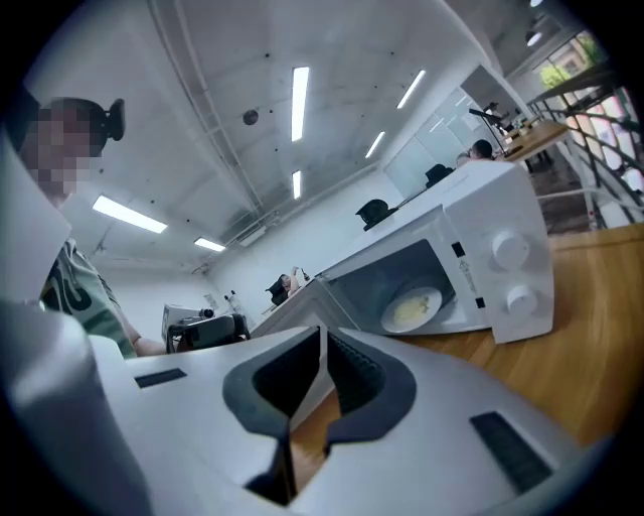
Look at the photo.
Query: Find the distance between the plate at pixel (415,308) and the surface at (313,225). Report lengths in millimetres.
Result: 5082 millimetres
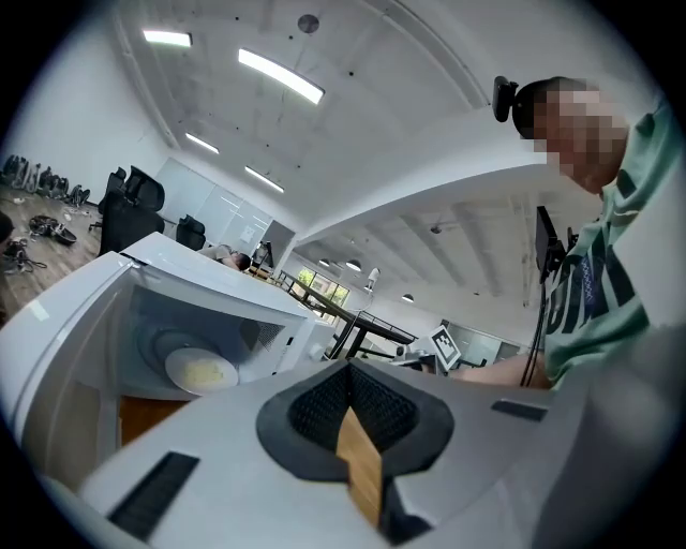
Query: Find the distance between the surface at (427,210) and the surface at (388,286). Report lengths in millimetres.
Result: 5114 millimetres
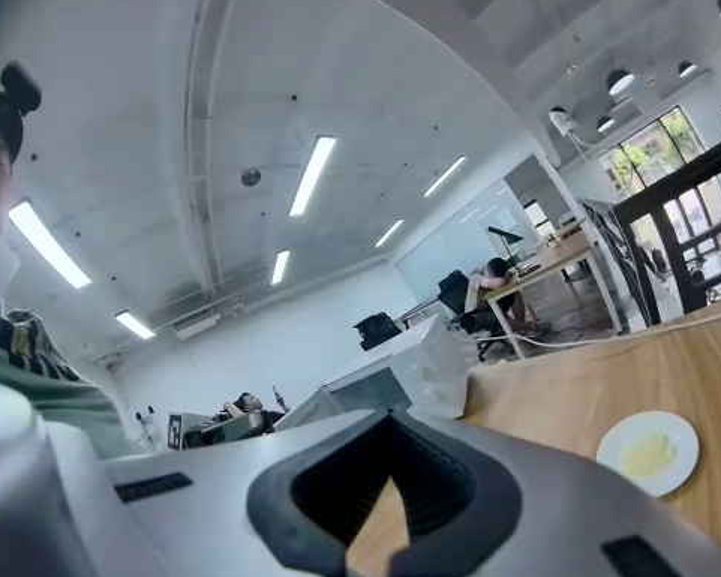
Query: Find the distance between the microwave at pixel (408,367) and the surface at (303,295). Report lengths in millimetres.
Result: 5506 millimetres
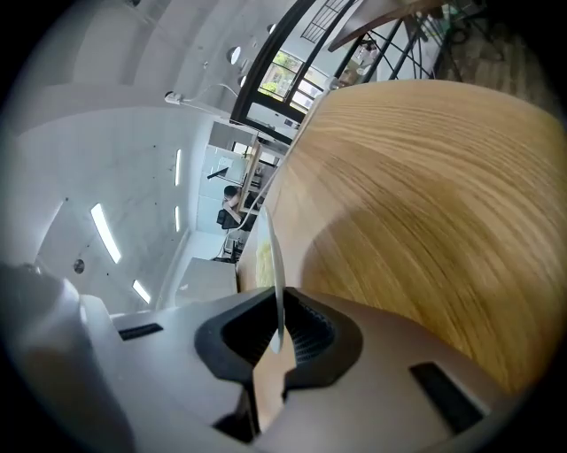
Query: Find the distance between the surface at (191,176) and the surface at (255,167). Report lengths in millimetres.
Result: 4709 millimetres
